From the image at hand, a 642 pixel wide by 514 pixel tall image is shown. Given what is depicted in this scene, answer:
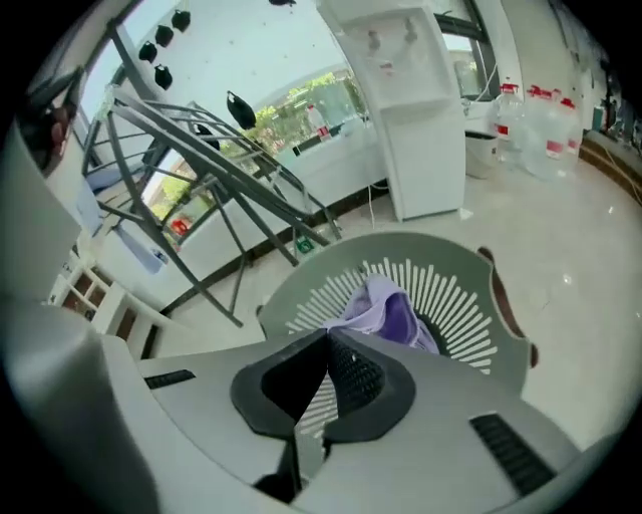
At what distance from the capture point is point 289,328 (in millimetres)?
260

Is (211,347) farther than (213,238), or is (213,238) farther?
(213,238)

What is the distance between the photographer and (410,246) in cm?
21.9

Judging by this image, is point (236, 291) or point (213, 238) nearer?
point (236, 291)

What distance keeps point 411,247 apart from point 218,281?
138.3cm

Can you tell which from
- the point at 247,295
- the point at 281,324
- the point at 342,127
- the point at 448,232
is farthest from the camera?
the point at 247,295

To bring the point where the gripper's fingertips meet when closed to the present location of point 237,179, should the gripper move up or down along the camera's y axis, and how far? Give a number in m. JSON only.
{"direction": "up", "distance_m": 0.220}

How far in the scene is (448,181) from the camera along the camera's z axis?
0.447m

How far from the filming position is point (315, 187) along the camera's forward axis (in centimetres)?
76.5

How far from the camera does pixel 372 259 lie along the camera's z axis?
0.879ft

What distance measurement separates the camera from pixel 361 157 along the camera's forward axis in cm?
68.4

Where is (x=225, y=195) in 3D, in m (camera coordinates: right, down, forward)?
(-0.737, -0.436, 0.912)

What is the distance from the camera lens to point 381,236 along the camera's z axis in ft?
0.763

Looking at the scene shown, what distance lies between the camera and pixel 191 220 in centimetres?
105.9

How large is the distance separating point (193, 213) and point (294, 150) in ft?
3.397

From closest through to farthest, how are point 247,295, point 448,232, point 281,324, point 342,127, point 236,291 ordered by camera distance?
point 281,324
point 448,232
point 342,127
point 236,291
point 247,295

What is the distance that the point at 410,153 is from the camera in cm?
41.4

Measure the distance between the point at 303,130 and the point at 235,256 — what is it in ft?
3.222

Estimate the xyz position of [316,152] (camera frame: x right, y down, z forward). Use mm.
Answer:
(-61, -504, 646)

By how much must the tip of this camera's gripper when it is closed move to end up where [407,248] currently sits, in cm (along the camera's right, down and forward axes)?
(13.1, -6.6, 11.8)

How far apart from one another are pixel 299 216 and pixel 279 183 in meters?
0.425

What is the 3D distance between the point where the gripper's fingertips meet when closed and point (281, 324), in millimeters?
177

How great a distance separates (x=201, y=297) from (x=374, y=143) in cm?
168.6

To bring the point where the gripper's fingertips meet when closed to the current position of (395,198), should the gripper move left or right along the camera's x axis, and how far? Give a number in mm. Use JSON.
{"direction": "right", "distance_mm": 275}

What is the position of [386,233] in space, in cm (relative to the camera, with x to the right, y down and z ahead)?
(8.9, -3.6, 22.6)

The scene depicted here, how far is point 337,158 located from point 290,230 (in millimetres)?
501

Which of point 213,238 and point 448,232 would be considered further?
point 213,238
